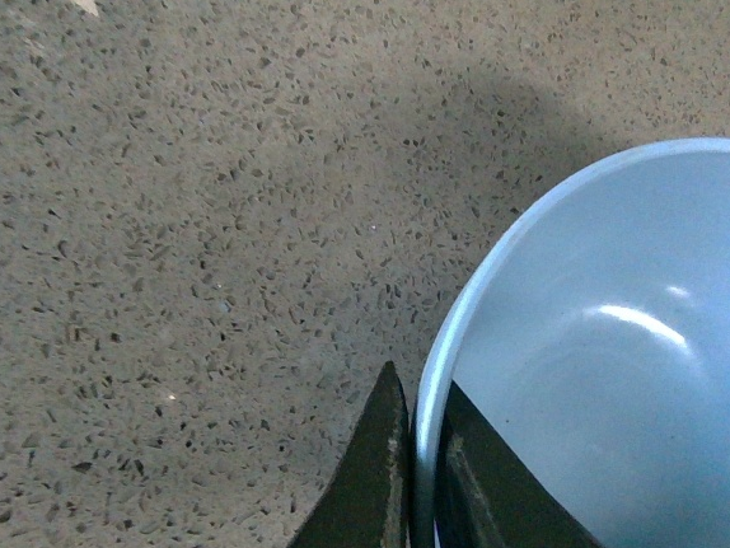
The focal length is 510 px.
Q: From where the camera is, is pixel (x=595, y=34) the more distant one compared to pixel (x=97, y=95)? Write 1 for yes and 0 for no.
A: 1
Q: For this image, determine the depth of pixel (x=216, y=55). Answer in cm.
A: 14.0 centimeters, roughly.
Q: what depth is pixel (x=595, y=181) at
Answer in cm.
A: Somewhere near 9.1 centimeters.
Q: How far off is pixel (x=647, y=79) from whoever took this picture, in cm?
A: Pixel (x=647, y=79) sits about 19.1 centimeters away.
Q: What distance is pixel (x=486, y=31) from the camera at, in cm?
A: I'd say 17.2 centimeters.
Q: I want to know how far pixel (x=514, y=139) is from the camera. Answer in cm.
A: 16.5 centimeters, roughly.
